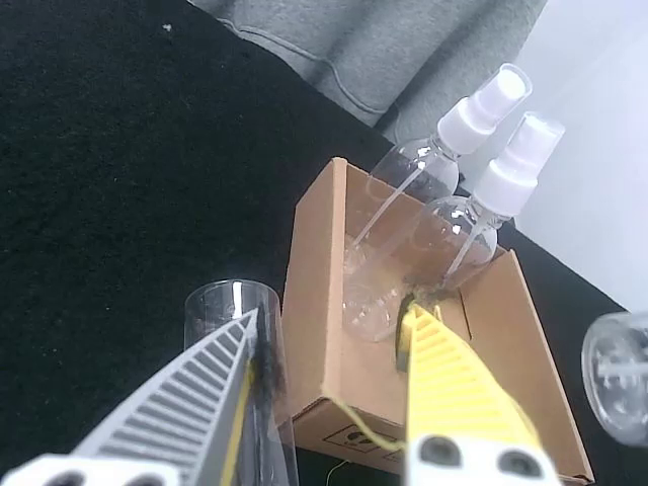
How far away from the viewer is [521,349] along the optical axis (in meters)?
0.28

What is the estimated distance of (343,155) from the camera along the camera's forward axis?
377 mm

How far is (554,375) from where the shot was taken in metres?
0.26

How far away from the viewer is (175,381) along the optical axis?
8.4 cm

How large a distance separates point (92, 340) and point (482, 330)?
0.24 metres

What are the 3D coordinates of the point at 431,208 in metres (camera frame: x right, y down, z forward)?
(0.059, -0.015, 0.227)

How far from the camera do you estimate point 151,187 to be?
24.9cm

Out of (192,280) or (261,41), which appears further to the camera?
(261,41)

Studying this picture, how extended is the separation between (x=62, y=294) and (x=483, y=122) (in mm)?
199

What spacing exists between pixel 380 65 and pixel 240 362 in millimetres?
532

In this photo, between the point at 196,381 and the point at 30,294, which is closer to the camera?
the point at 196,381

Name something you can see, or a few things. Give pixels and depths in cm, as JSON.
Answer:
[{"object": "open bottle", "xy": [235, 305], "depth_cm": 19.3}]

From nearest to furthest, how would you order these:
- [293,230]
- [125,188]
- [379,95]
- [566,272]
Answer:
[125,188] → [293,230] → [566,272] → [379,95]

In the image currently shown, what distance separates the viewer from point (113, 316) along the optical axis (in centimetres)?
19.9

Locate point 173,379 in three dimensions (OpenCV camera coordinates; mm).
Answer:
(-26, 26, 84)

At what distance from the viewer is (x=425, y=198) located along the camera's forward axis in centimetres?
24.1

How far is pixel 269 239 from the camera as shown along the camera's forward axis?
0.28 metres

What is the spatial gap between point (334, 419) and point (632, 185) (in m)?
1.04
